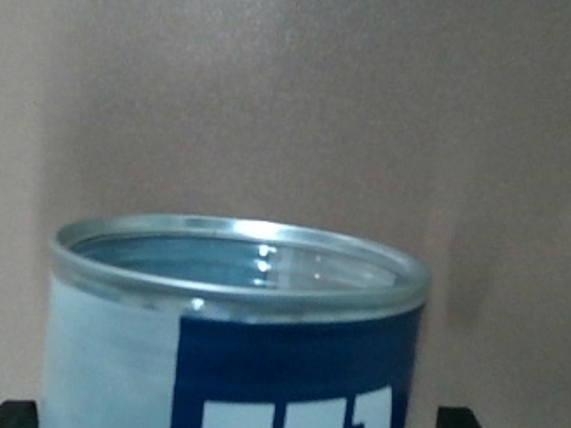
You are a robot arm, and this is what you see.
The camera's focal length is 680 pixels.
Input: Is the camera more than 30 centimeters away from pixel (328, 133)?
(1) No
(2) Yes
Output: 1
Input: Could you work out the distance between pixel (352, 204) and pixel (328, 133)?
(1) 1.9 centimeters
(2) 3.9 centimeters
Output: 1
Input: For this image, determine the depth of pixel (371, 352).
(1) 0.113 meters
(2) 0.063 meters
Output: 1
